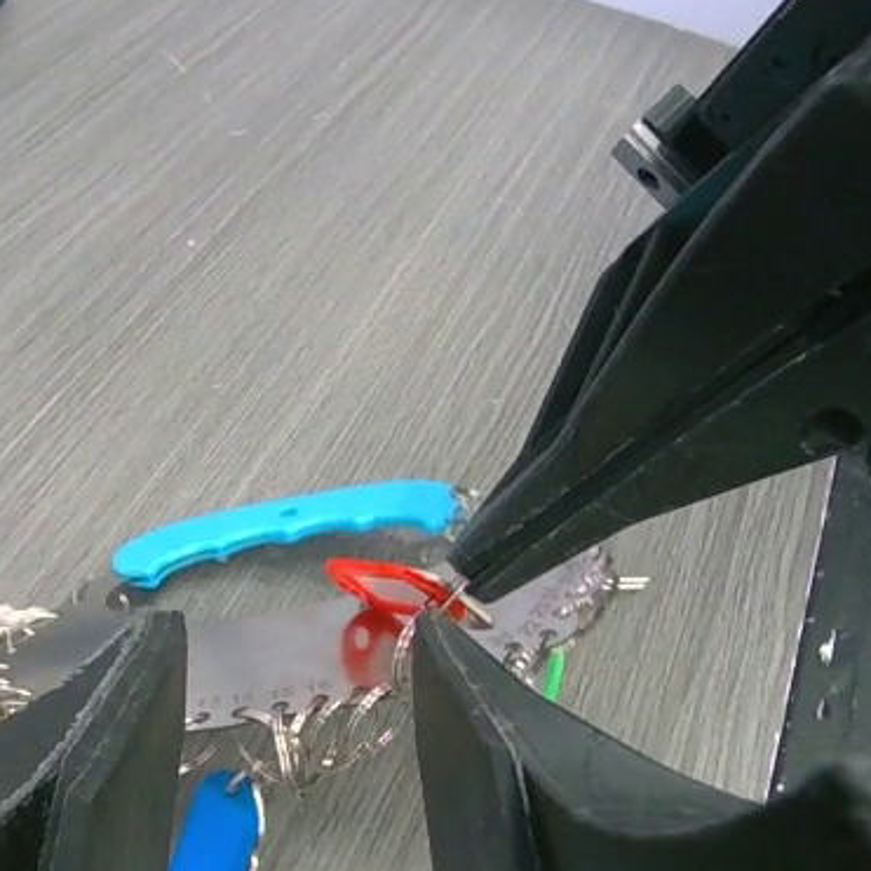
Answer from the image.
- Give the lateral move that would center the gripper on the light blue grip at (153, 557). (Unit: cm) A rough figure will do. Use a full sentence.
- I need to move sideways to line up with the light blue grip at (153, 557), and the move is 5 centimeters left.
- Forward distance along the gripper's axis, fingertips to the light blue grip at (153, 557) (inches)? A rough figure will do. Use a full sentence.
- The approach-axis offset between the TCP and the light blue grip at (153, 557) is 4 inches.
